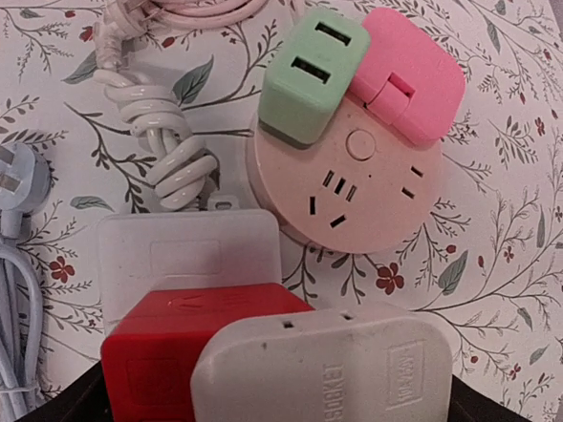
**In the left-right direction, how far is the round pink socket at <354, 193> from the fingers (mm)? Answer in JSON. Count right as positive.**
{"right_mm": 42}

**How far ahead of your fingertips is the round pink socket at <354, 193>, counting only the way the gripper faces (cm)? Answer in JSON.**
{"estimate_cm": 6.8}

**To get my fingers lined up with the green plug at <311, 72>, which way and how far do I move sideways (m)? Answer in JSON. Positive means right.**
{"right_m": 0.016}

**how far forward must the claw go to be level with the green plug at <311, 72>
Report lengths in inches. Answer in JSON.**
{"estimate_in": 1.8}

